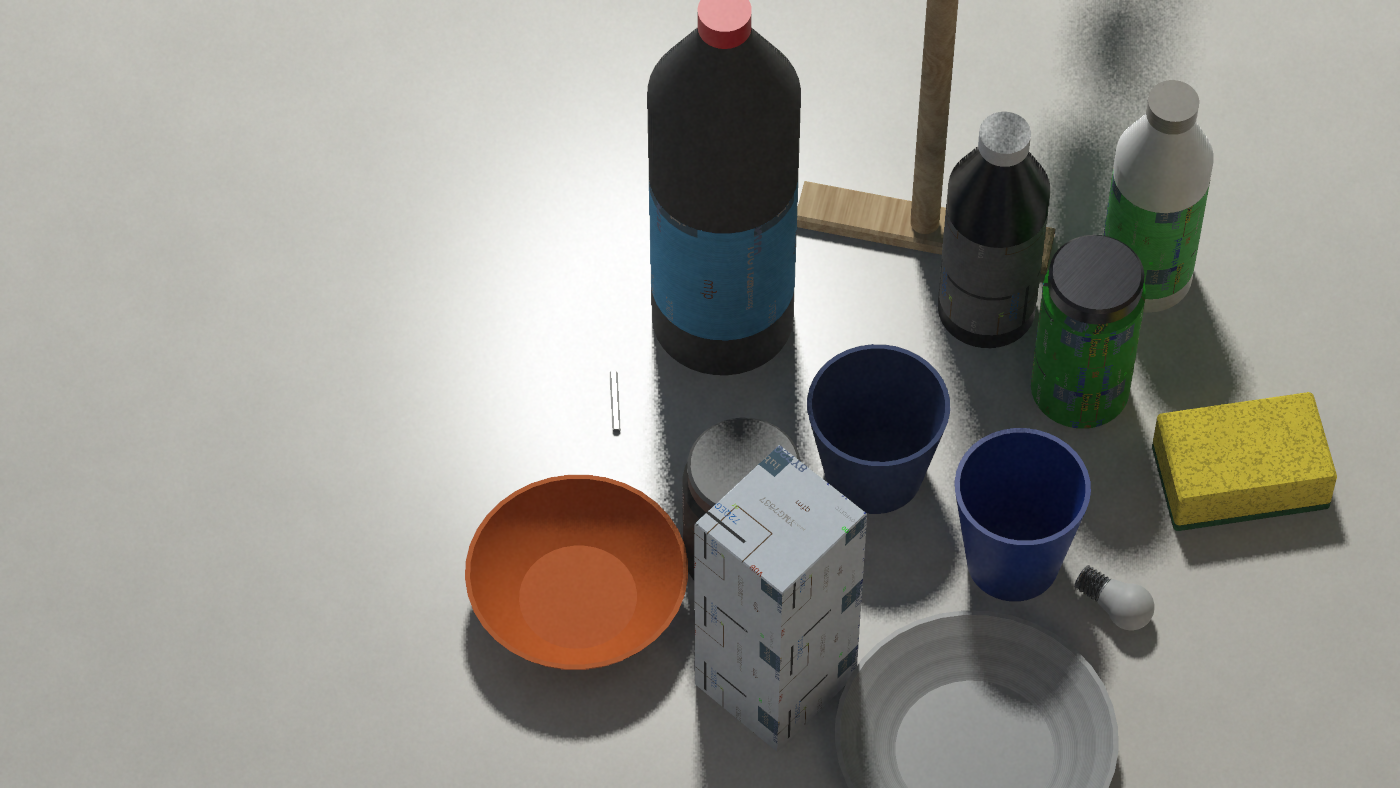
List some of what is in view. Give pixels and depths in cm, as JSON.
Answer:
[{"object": "bulb", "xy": [1117, 598], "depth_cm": 242.4}, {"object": "bowl", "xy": [576, 571], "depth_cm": 245.7}]

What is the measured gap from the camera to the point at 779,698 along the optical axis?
2.341 meters

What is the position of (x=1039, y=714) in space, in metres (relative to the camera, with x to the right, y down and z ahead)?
(0.197, 0.186, 2.406)

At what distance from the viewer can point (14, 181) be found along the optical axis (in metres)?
2.610

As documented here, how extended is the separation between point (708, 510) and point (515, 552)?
14.4 centimetres

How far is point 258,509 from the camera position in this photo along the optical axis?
97.79 inches

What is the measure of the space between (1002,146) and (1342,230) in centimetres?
30.0

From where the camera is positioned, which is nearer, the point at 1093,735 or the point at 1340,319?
the point at 1093,735

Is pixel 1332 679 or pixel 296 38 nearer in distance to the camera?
pixel 1332 679

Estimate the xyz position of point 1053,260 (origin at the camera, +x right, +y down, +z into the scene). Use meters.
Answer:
(0.207, -0.078, 2.420)

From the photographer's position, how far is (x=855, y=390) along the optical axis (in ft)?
8.127

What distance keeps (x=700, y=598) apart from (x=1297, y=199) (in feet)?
1.714

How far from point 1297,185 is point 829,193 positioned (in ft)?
0.970

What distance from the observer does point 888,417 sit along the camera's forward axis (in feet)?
8.191

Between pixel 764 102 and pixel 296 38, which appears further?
pixel 296 38

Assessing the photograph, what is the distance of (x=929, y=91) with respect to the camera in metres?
2.448

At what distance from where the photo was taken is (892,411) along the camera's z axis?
249.1 centimetres

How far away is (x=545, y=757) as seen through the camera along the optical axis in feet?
7.862
